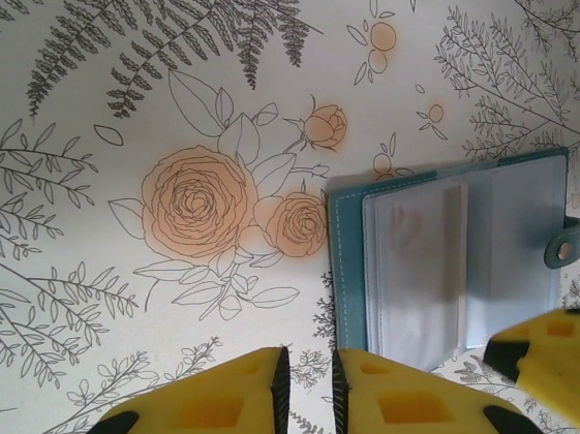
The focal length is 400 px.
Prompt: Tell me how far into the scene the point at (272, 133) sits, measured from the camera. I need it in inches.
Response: 5.9 inches

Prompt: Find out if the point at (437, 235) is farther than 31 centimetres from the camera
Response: No

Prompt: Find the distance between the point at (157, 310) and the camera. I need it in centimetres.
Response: 14.3 centimetres

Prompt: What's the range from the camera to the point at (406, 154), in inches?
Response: 7.0 inches

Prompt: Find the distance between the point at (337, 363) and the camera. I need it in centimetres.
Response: 8.3 centimetres

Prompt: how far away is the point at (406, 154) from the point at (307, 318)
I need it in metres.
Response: 0.084 metres

